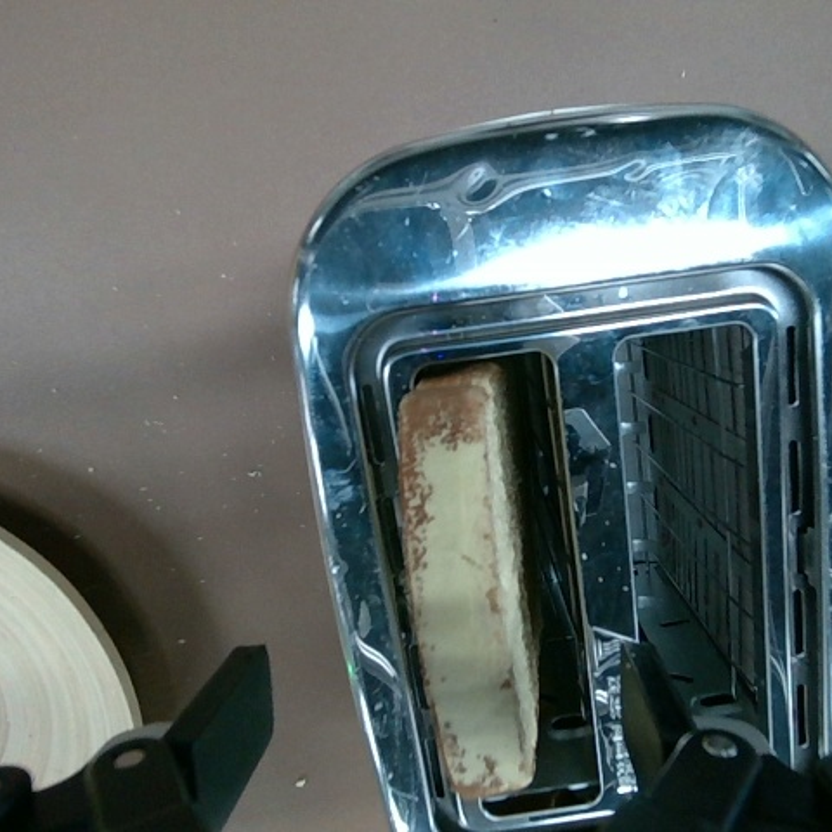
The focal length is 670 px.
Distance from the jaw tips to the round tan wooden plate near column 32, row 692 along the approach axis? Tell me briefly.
189 mm or so.
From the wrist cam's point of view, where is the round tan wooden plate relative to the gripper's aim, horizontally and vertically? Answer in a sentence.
Shift 237 mm left and 112 mm down.
